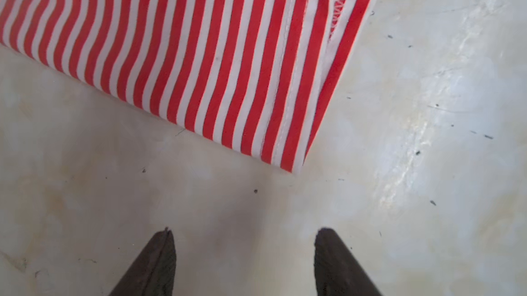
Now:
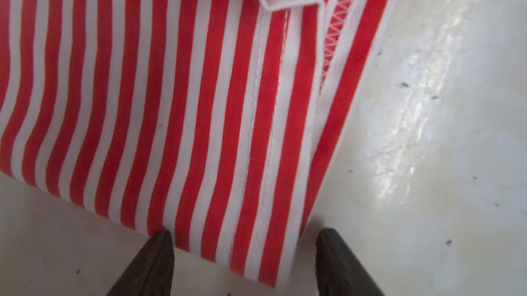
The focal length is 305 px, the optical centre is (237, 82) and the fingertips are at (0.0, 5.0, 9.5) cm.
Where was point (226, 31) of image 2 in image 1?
out of view
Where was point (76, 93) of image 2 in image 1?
[158, 31]
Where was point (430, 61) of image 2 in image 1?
[408, 20]
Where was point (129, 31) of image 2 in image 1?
out of view
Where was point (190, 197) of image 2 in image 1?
[235, 108]
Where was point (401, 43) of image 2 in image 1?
[388, 7]
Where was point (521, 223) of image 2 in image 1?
[469, 139]
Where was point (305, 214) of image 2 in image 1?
[315, 119]
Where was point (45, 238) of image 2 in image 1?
[122, 144]
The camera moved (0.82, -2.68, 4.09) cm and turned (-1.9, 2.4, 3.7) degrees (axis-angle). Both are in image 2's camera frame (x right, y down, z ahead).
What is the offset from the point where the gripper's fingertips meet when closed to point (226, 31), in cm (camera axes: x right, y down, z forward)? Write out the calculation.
Same point in image 1: out of view, so can't triangulate
Estimated depth ~ 9.0 cm
Right of the camera = (x - centre x) * depth / focal length = (226 - 237) * 9.0 / 305 = -0.3 cm
Down from the camera = (y - centre y) * depth / focal length = (31 - 82) * 9.0 / 305 = -1.5 cm
From the fingertips = (right, down, depth) - fingertips = (-0.3, -1.5, 9.0) - (0.0, 5.0, 9.5) = (-0.3, -6.5, -0.5) cm
Between the fingers? no
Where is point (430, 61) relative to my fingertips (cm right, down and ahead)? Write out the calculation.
Same point in image 1: (408, 20)
Lens distortion: small
Corrected for the turn = (408, 20) rotated by (1.9, -2.4, -3.7) degrees = (388, 1)
Shift in y = 1 - 61 = -60 px
Pixels from centre = 1 - 82 = -81 px
Depth = (focal length * move down - pixels from centre * move ahead) / shift = (305 * (-2.68) - (-81) * 4.09) / (-60) = (-817.4 - (-331.29)) / (-60) = -486.11 / (-60) = 8.1 cm
Right of the camera = (x - centre x) * depth / focal length = (430 - 237) * 8.1 / 305 = 5.1 cm
Down from the camera = (y - centre y) * depth / focal length = (61 - 82) * 8.1 / 305 = -0.6 cm
From the fingertips = (right, down, depth) - fingertips = (5.1, -0.6, 8.1) - (0.0, 5.0, 9.5) = (5.1, -5.6, -1.4) cm
Between the fingers? no
